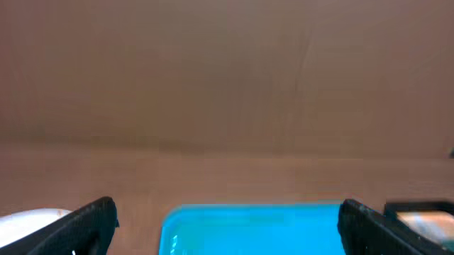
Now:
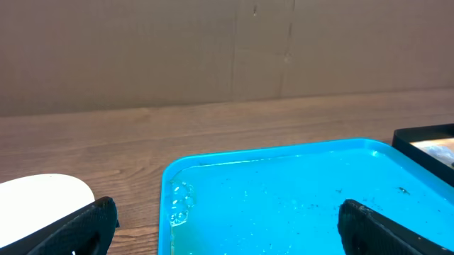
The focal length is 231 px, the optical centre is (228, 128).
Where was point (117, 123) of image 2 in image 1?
[122, 163]
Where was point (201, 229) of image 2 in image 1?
out of view
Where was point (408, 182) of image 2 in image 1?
hidden
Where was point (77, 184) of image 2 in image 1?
hidden
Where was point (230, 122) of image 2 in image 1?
[230, 173]
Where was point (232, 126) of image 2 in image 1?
[231, 178]
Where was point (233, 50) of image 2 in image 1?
[239, 107]
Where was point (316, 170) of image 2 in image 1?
[307, 234]
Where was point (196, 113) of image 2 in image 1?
[197, 161]
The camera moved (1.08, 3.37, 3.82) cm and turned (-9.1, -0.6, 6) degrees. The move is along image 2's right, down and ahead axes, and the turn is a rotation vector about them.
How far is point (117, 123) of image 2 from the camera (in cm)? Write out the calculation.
Same point in image 1: (122, 163)
Lens distortion: small
With the camera's turn undone = (122, 163) rotated by (9.1, 0.6, -6) degrees = (129, 137)
Parallax in y = 137 − 123 = 14 px
Pixels from centre = 137 − 128 = 9 px
Depth = (focal length × move down − pixels from centre × move ahead) ÷ parallax = (231 × 3.37 − 9 × 3.82) ÷ 14 = (778.47 − 34.38) ÷ 14 = 744.09 ÷ 14 = 53.1 cm
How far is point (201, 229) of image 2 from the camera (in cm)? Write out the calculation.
Same point in image 1: out of view, so can't triangulate
Estimated depth ≈ 28.0 cm
